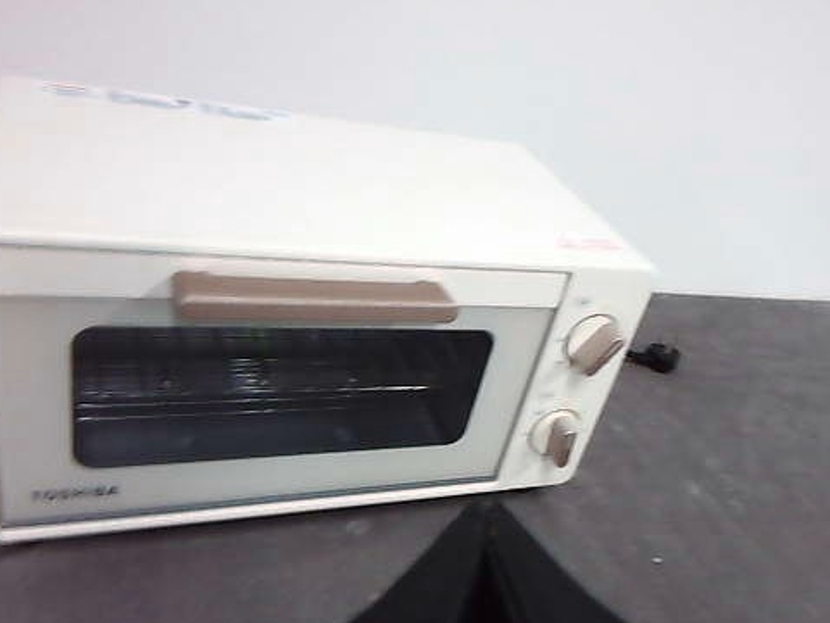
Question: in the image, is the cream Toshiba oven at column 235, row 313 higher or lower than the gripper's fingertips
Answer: Higher.

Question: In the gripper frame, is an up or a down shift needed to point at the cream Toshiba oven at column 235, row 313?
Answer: Down.

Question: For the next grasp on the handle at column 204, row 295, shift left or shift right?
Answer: Left.

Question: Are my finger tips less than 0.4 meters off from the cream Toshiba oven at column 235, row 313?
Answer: Yes.

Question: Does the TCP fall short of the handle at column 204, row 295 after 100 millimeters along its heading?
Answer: Yes.

